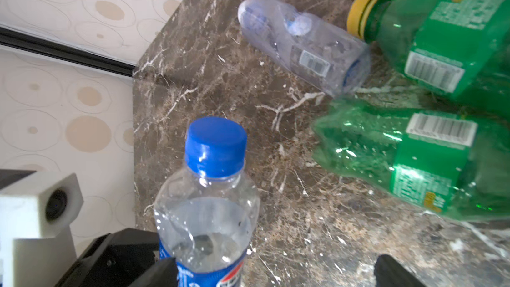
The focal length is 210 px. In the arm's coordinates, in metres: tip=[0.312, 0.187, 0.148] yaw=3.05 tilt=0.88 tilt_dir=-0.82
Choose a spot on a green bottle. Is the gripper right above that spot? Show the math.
Green bottle: at (482, 41)
Going straight down, the gripper lands at: (372, 213)
Gap right in the picture ≈ 0.076 m
Gap up in the picture ≈ 0.102 m
Picture right, in the arm's axes = (cos(yaw), sin(yaw)) = (cos(3.05), sin(3.05)) = (-0.996, 0.091)
Picture up, in the arm's axes = (-sin(yaw), cos(yaw)) = (-0.091, -0.996)
Move = gap right × picture right + gap up × picture up = 0.076 × (-0.996, 0.091) + 0.102 × (-0.091, -0.996) = (-0.085, -0.095) m
New position = tip + move = (0.312, 0.187) + (-0.085, -0.095) = (0.227, 0.092) m
Distance to move = √((-0.085)² + (-0.095)²) = 0.127 m
Lined up (within 0.02 m)? 0.127 ≥ 0.02, so no
